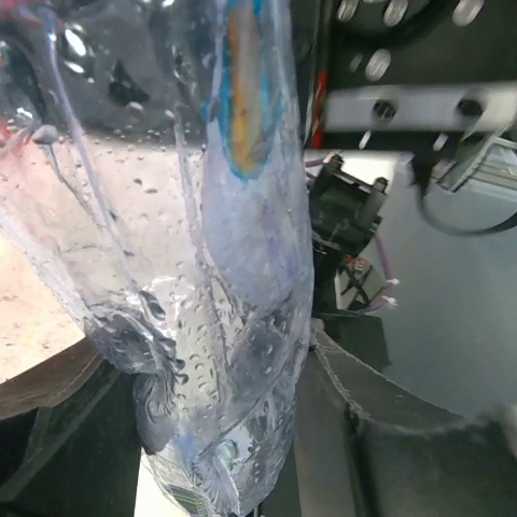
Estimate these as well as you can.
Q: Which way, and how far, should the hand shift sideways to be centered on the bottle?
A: 1.3 cm to the left
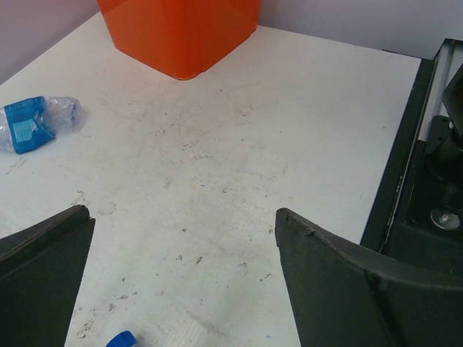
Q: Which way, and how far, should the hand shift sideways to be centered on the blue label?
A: 25.5 cm to the left
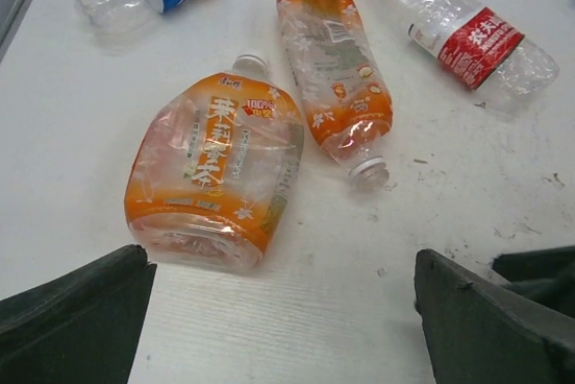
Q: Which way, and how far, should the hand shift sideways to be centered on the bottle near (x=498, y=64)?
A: 18.0 cm to the right
